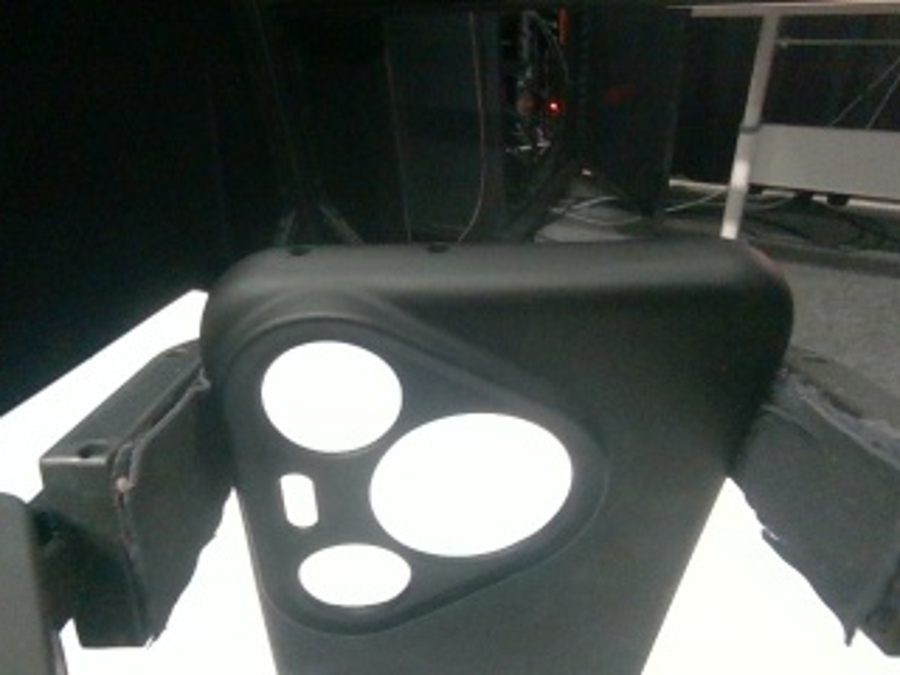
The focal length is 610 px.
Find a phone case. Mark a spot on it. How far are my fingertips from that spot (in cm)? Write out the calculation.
Where the fingertips would meet: pixel (469, 371), depth: about 11.2 cm
Phone case: pixel (502, 476), depth: about 8.4 cm
Forward = object depth - fingertip depth = 8.4 - 11.2 = -2.8 cm
Right of the fingertips: about 0.2 cm
Down from the fingertips: about 1.3 cm
Straight-line distance = sqrt(forward^2 + right^2 + down^2) = sqrt((-2.8)^2 + 0.2^2 + 1.3^2) = 3.1 cm
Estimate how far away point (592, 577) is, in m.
0.093
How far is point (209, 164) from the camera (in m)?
1.393
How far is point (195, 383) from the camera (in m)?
0.083
